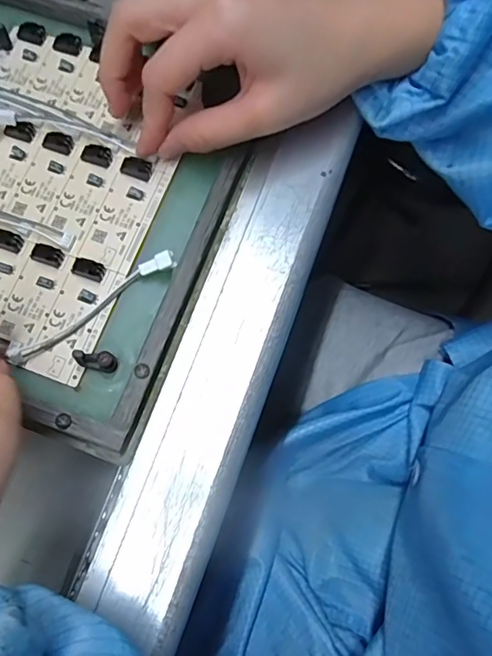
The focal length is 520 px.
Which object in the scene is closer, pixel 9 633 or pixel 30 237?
pixel 9 633

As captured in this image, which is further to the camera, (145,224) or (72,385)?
(145,224)

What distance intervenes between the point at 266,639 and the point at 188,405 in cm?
28.7

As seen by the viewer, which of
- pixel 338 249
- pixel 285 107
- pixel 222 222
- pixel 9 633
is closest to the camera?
pixel 9 633

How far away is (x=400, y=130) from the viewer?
1.018ft

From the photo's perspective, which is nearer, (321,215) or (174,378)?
(174,378)

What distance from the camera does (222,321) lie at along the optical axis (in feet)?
0.85

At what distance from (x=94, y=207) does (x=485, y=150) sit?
220 mm

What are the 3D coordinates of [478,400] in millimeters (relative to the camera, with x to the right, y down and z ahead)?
(146, 48, 345)

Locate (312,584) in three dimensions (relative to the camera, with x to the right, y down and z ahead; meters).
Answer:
(0.055, 0.215, 0.420)

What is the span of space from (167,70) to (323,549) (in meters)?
0.38

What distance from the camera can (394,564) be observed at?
34.9cm

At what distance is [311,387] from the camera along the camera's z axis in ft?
1.67

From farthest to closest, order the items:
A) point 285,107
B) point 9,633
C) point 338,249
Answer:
point 338,249 → point 285,107 → point 9,633

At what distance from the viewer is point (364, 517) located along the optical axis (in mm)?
441

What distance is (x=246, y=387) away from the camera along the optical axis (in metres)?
0.25

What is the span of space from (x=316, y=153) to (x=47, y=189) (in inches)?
5.92

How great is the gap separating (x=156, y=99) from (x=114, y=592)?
0.762 ft

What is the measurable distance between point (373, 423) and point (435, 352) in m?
0.08

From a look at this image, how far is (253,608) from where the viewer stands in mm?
409

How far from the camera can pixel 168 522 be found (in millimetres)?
223

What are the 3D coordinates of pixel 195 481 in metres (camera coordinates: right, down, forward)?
(-0.024, 0.071, 0.230)

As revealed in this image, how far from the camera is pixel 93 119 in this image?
307 mm
